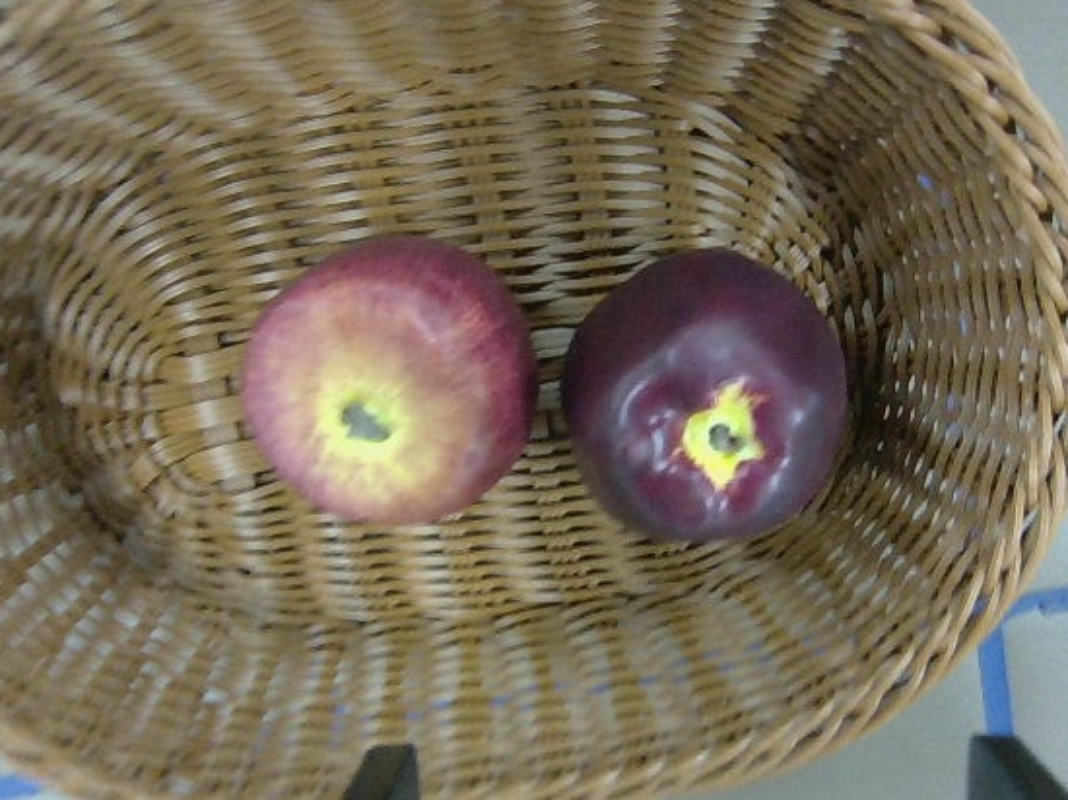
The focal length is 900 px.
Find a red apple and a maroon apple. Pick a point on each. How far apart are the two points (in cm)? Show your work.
Red apple: pixel (391, 366), depth ≈ 21.4 cm
Maroon apple: pixel (705, 371), depth ≈ 20.6 cm
Gap across the image ≈ 7.4 cm
Depth gap = 21.4 - 20.6 = 0.8 cm
Total distance = √(gap across the image² + depth gap²) = √(7.4² + 0.8²) = 7.4 cm
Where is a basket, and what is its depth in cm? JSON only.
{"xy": [210, 643], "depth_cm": 29.6}
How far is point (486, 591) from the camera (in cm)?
30.2
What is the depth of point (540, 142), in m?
0.270
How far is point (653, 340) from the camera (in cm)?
21.1
